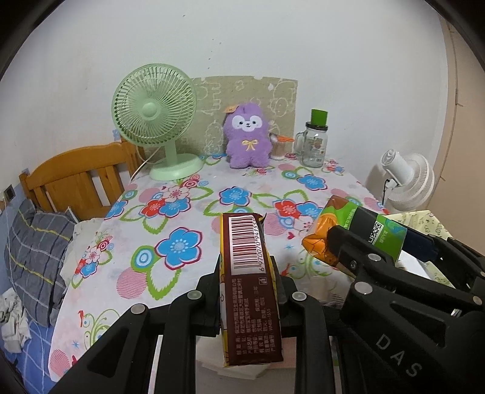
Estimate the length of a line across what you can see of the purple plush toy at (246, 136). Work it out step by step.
True span ≈ 12.4 cm
Edge pixels: (227, 138), (268, 134)
Span in pixels = √((268 − 227)² + (138 − 134)²) = 41 px
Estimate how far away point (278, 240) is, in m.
0.315
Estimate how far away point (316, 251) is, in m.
0.124
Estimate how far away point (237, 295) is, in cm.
6.8
